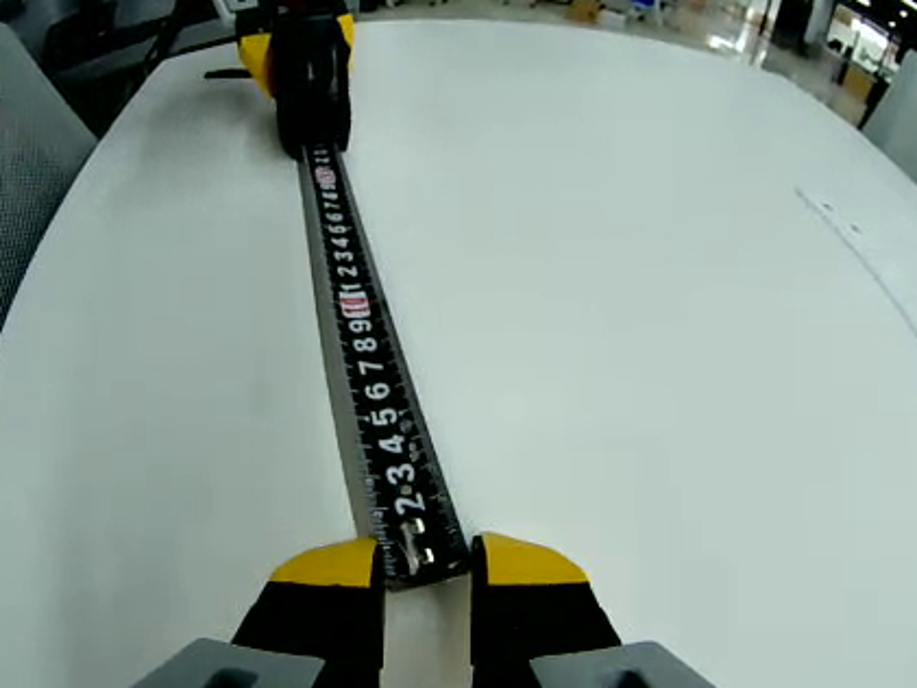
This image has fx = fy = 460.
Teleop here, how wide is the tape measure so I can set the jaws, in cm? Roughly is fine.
~3 cm

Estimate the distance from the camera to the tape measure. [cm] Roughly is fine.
~13 cm

